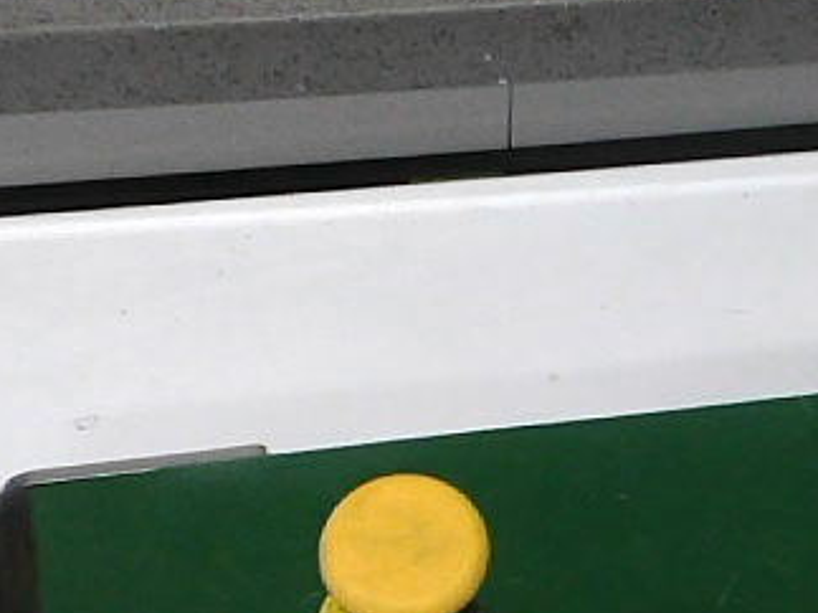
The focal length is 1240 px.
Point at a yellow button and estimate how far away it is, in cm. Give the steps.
Pixel: (403, 548)
Edge pixels: (320, 553), (487, 553)
Apparent size = 487 - 320 = 167 px
Actual size ≈ 3.7 cm
Distance from the camera = focal length × actual size / apparent size = 1240 × 3.7 / 167 = 27.5 cm
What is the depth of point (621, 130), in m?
0.572
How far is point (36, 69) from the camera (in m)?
0.499
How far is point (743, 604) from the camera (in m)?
0.349
